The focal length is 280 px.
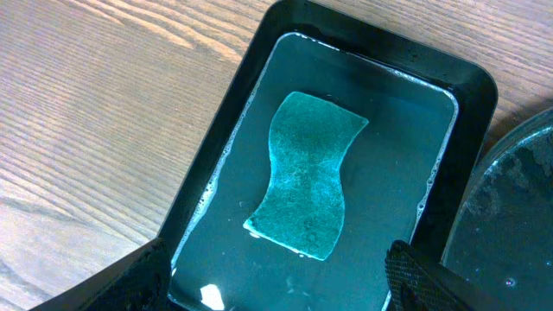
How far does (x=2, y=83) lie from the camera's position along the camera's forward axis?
0.259 m

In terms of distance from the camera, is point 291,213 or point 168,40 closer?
point 291,213

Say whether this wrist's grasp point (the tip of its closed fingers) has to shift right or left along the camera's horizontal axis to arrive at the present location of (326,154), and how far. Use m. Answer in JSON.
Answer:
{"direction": "right", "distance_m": 0.036}

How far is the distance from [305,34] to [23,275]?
0.317 m

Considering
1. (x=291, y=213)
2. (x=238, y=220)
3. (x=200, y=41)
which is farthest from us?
(x=200, y=41)

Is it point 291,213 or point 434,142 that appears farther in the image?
point 434,142

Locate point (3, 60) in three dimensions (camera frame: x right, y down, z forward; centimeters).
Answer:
(-26.0, -9.1, 26.3)

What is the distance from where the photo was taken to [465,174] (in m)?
0.207

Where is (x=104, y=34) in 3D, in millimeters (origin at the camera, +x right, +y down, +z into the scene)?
(-166, -116, 263)

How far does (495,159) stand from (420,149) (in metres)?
0.063

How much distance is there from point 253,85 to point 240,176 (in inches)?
3.09

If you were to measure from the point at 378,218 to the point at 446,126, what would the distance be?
0.318 feet

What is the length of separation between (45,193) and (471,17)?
1.355ft

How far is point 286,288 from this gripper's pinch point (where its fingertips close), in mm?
146

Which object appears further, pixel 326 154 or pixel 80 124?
pixel 80 124

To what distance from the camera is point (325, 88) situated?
24.4cm

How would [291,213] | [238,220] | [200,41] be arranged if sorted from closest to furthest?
1. [291,213]
2. [238,220]
3. [200,41]

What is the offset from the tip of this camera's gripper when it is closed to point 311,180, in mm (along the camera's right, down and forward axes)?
(25, -15, 112)

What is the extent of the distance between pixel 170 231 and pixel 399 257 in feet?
0.552

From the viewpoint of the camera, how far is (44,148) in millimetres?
249

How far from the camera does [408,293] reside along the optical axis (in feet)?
0.270

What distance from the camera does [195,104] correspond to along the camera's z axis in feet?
0.823

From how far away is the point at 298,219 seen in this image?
20.3 cm

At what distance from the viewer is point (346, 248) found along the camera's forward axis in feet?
0.739

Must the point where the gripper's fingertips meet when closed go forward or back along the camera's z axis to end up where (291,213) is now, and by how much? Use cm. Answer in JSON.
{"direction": "forward", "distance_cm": 10.9}

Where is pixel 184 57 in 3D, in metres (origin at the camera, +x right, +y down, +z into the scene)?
(-0.087, -0.091, 0.258)

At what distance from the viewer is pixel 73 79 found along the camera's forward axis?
258 millimetres
